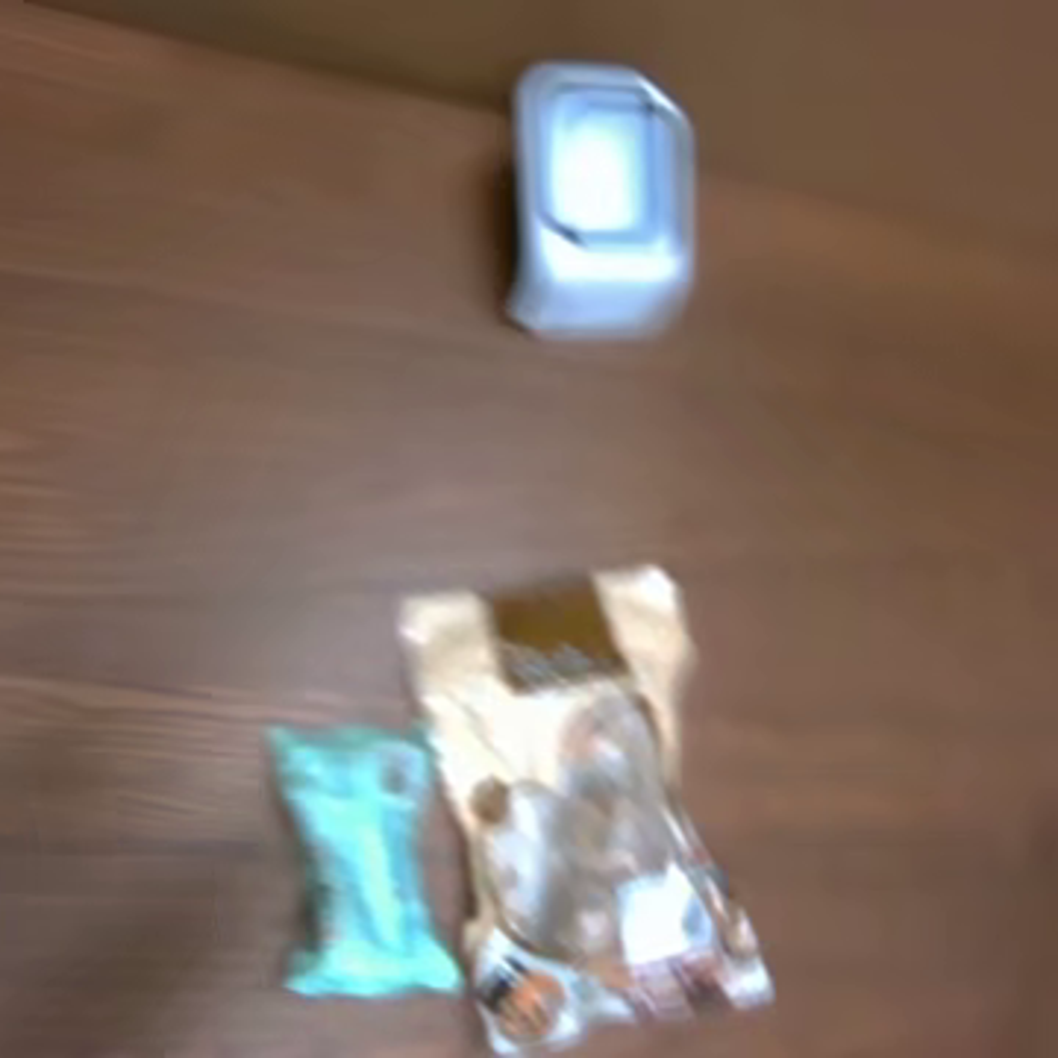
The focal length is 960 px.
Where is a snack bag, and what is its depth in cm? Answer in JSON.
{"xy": [548, 665], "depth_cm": 51.7}
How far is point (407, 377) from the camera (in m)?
0.546
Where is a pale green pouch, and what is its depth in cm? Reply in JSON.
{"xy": [354, 768], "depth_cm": 46.3}
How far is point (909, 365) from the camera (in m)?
0.656
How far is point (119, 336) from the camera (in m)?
0.504
